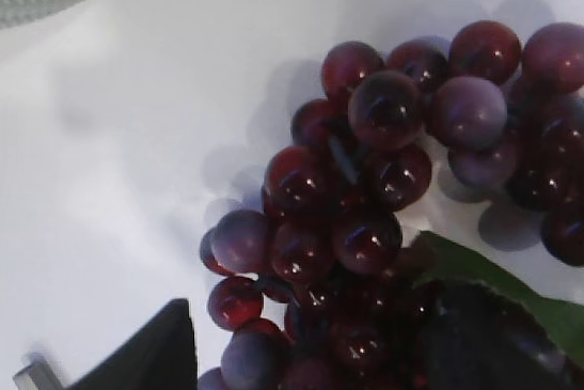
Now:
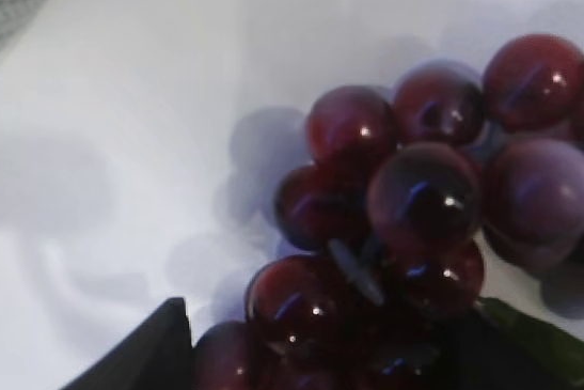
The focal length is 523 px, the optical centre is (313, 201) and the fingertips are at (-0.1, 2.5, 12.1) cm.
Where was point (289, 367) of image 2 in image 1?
[285, 231]
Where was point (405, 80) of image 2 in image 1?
[397, 46]
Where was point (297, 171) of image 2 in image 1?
[312, 102]
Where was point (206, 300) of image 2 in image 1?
[232, 195]
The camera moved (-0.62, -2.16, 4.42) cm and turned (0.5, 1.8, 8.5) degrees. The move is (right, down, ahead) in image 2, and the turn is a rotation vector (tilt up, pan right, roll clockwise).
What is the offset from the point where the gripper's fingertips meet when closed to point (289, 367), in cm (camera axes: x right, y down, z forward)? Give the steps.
Same point in image 1: (285, 231)
Lens distortion: small
Corrected for the turn = (285, 231) rotated by (-0.5, -1.8, -8.5) degrees = (274, 241)
Parallax in y = 241 - 367 = -126 px
Pixels from centre = 241 - 201 = 40 px
Depth = (focal length * move down - pixels from centre * move ahead) / parallax = (523 * (-2.16) - 40 * 4.42) / (-126) = (-1129.68 - 176.8) / (-126) = -1306.48 / (-126) = 10.4 cm
Right of the camera = (x - centre x) * depth / focal length = (289 - 313) * 10.4 / 523 = -0.5 cm
Down from the camera = (y - centre y) * depth / focal length = (367 - 201) * 10.4 / 523 = 3.3 cm
From the fingertips = (right, down, depth) - fingertips = (-0.5, 3.3, 10.4) - (-0.1, 2.5, 12.1) = (-0.4, 0.8, -1.7) cm
Would the fingertips close on that exact spot? yes
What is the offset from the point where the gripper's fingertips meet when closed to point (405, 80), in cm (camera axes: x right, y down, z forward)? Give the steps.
Same point in image 1: (397, 46)
Lens distortion: small
Corrected for the turn = (397, 46) rotated by (-0.5, -1.8, -8.5) degrees = (357, 42)
Parallax in x = 357 - 405 = -48 px
Pixels from centre = 357 - 313 = 44 px
Depth = (focal length * move right - pixels from centre * move ahead) / parallax = (523 * (-0.62) - 44 * 4.42) / (-48) = (-324.26 - 194.48) / (-48) = -518.74 / (-48) = 10.8 cm
Right of the camera = (x - centre x) * depth / focal length = (405 - 313) * 10.8 / 523 = 1.9 cm
Down from the camera = (y - centre y) * depth / focal length = (80 - 201) * 10.8 / 523 = -2.5 cm
From the fingertips = (right, down, depth) - fingertips = (1.9, -2.5, 10.8) - (-0.1, 2.5, 12.1) = (2.0, -5.0, -1.3) cm
Would the fingertips close on that exact spot? no
